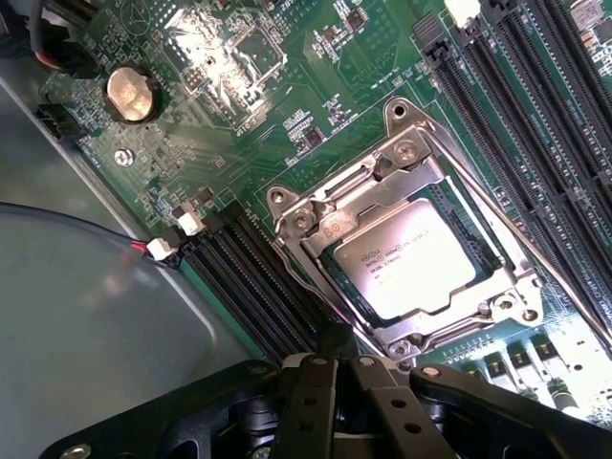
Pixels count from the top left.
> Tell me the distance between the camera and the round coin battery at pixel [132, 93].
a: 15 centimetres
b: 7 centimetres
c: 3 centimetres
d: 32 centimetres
a
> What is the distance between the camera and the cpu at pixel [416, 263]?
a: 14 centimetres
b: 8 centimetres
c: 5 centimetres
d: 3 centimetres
a
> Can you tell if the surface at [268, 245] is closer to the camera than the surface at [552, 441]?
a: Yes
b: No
b
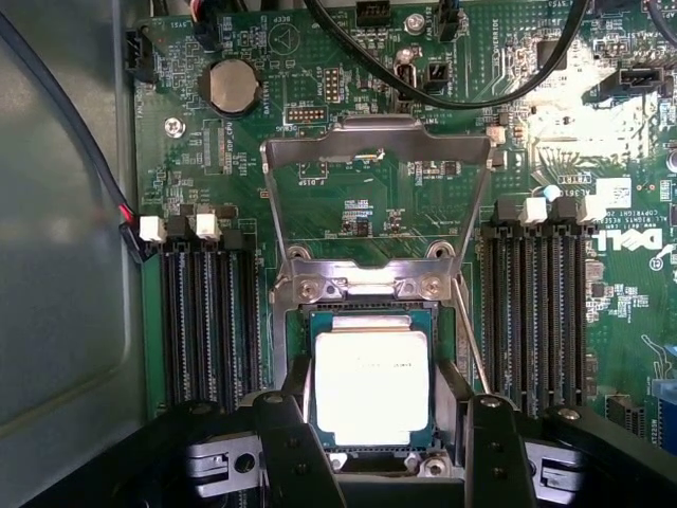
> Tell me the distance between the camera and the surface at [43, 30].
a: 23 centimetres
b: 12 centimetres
b
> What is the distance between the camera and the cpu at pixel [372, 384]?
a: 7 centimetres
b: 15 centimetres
b
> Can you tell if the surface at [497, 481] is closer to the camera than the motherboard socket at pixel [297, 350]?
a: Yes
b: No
a
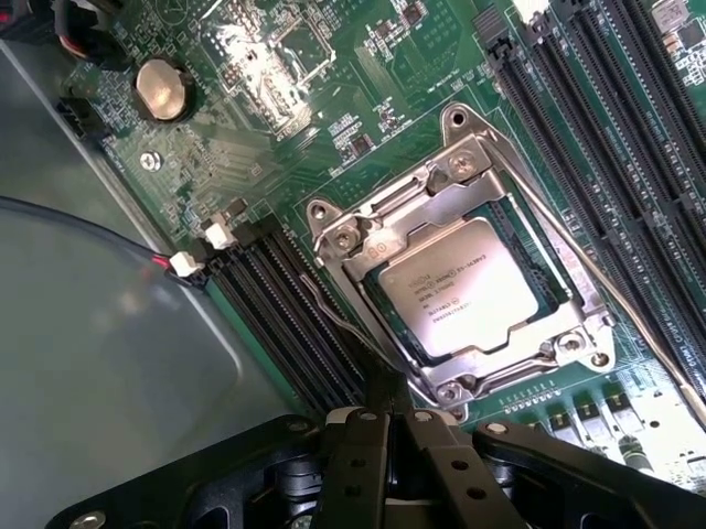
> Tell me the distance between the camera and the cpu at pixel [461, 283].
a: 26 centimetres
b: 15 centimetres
b
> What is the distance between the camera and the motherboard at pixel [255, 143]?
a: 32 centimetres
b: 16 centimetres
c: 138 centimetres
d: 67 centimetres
b
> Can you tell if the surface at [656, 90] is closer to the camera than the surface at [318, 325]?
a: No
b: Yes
b
